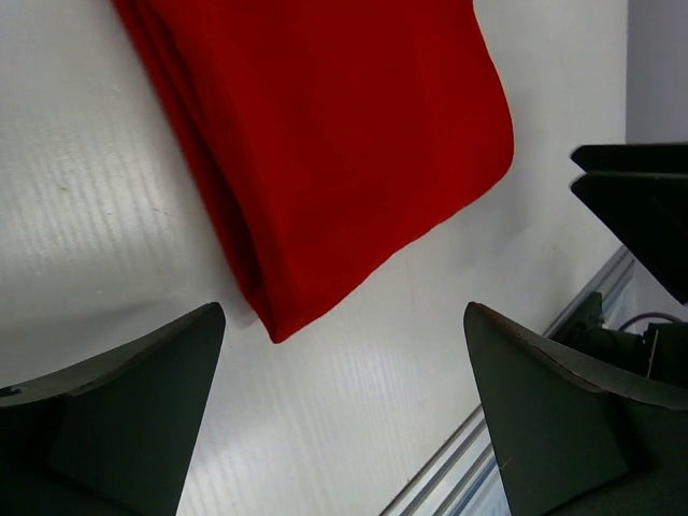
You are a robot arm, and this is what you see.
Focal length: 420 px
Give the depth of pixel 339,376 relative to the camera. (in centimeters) The camera sees pixel 339,376 at a depth of 22.3 cm.
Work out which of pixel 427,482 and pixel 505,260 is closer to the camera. Of pixel 505,260 and pixel 427,482, the one nearer the lens is pixel 427,482.
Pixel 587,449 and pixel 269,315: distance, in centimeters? Pixel 269,315 lies at a distance from pixel 587,449 of about 12.3 cm.
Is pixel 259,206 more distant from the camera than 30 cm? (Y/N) N
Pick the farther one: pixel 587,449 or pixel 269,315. Given pixel 587,449 and pixel 269,315, the farther one from the lens is pixel 269,315.
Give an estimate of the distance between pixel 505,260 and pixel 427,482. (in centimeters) Going straight from pixel 505,260 to pixel 427,482 covers 18.1 cm.
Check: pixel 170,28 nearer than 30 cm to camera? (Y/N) Y
